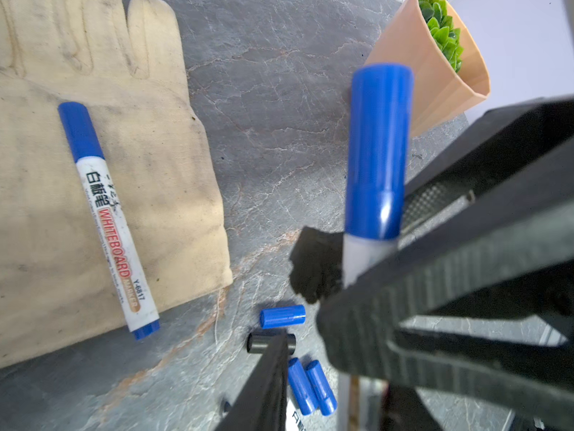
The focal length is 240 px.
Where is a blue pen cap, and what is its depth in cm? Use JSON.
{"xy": [382, 83], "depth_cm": 5.6}
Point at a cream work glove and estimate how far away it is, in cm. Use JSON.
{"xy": [58, 49], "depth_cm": 15.8}
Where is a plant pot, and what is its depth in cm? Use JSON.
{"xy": [447, 92], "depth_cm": 24.5}
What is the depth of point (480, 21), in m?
0.57
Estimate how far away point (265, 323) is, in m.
0.18
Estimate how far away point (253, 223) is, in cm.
20.8
